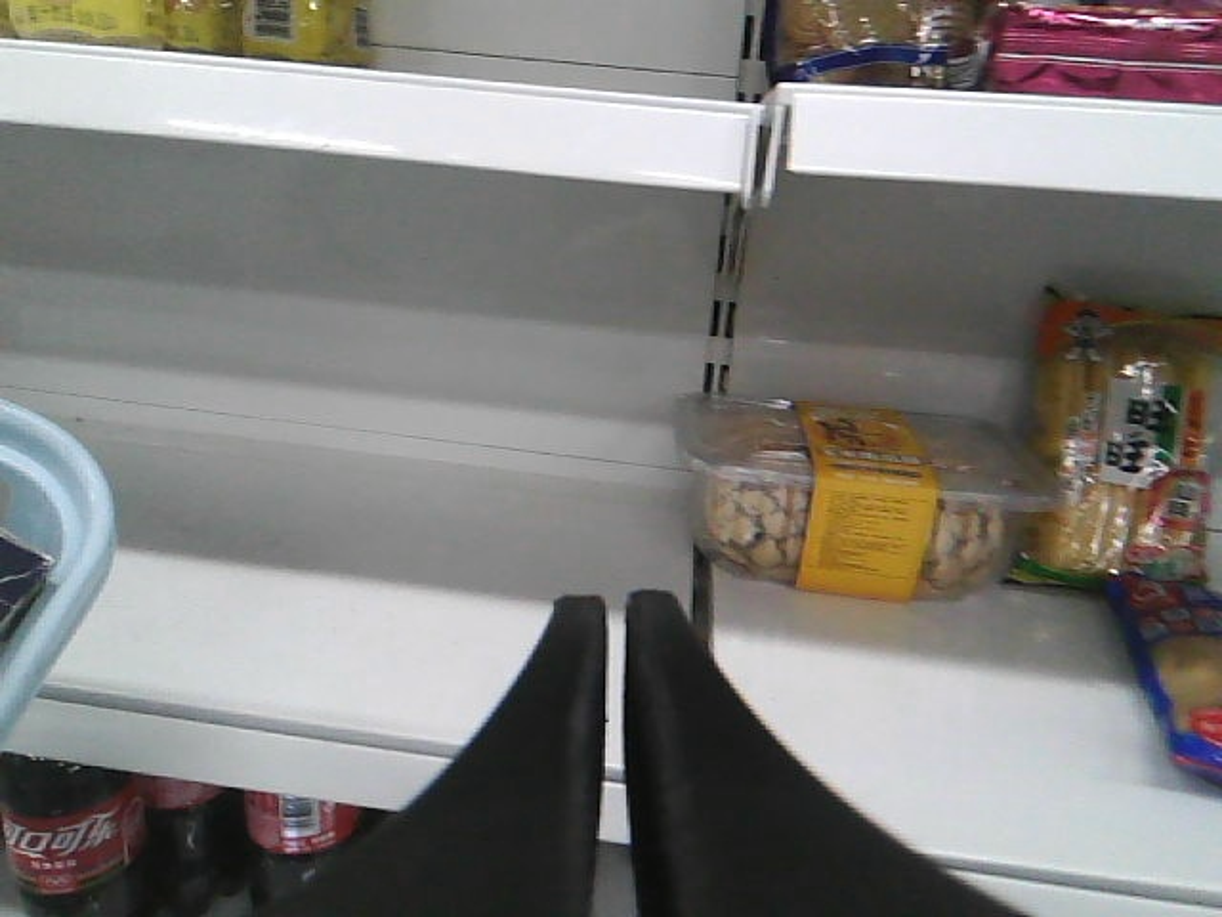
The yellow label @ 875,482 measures 73 mm across.
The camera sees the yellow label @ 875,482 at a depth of 569 mm.
